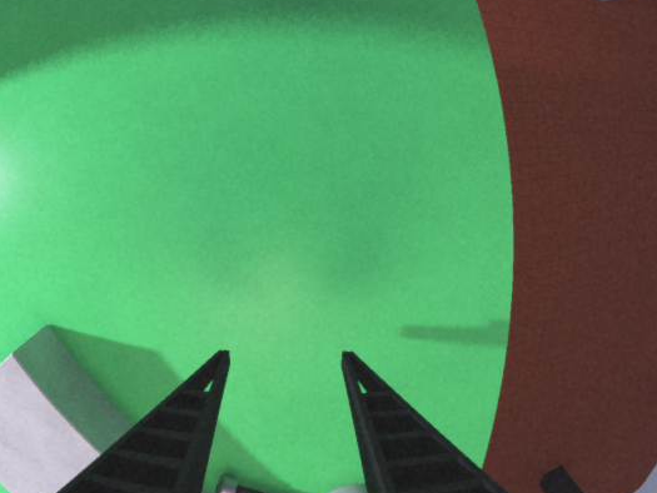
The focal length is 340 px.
(1) Determine whether pixel [90, 388] or the box @ [49, 429] is closer to the camera. Reply in plain English.
Solution: The box @ [49, 429] is closer.
(2) I'd like the distance from the camera to pixel [178, 96]. Use inches. Reply in plain English.
Solution: Pixel [178, 96] sits about 4.2 in away.
(3) I need to know which of pixel [371, 129] and the bolt @ [232, 488] is farther from the camera. Reply in plain English.
Solution: The farther one is the bolt @ [232, 488].
(4) In terms of depth, which comes first from the camera: pixel [294, 483] or pixel [637, 344]? Reply in plain English.
Solution: Pixel [294, 483] is the nearer one.
(5) How far does the camera sit from pixel [60, 192] (inches)? Reply in plain English.
Solution: About 4.2 in from the camera.
(6) Work out how far pixel [627, 360] is from the camera's viewpoint. Use inches. Reply in plain English.
Solution: 53.5 in or so.
(7) Find the distance between pixel [60, 192] and the box @ [49, 429]. Use inches. Reply in plain English.
Solution: Best guess: 4.3 in.
